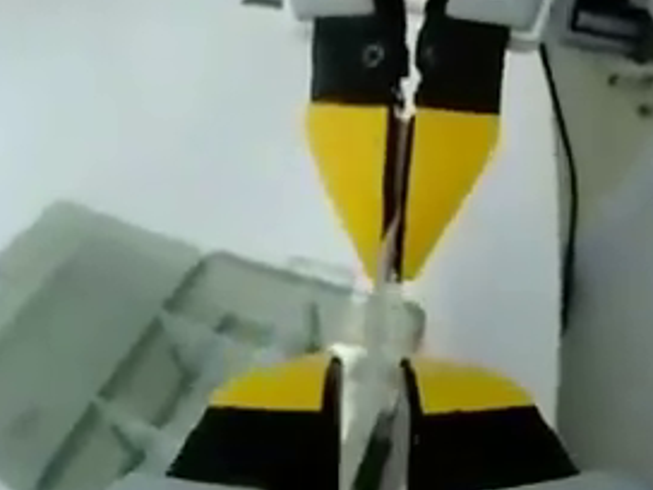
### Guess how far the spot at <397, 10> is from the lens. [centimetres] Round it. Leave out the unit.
12

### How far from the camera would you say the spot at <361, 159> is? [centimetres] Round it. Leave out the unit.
13

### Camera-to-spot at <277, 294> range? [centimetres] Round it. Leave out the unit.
27

